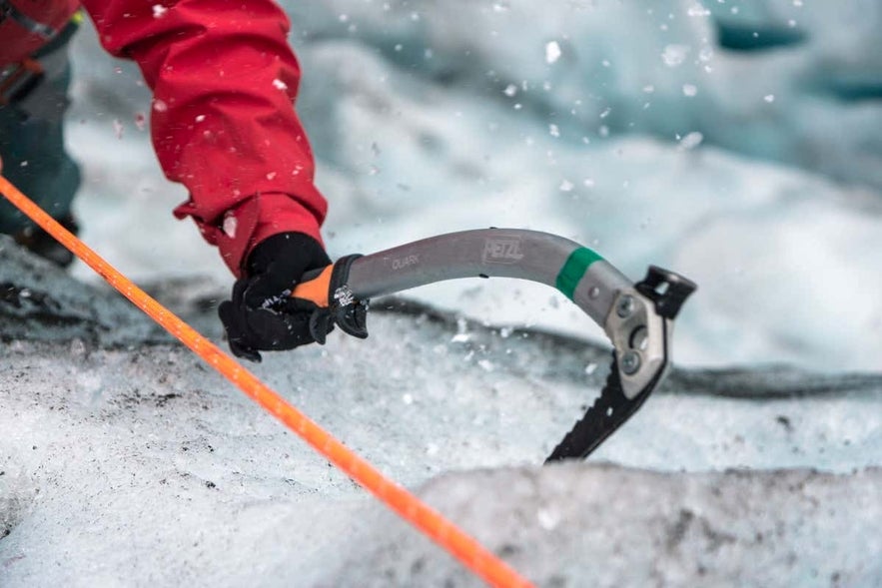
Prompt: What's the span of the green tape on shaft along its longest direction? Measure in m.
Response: I make the green tape on shaft about 0.05 meters.

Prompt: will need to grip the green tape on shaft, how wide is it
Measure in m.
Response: I'd put it at 0.02 meters.

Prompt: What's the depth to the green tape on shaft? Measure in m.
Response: About 1.23 meters from the camera.

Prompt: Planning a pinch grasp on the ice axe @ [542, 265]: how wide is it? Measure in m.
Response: Probably around 0.22 meters.

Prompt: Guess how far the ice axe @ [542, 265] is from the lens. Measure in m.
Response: Somewhere near 1.27 meters.

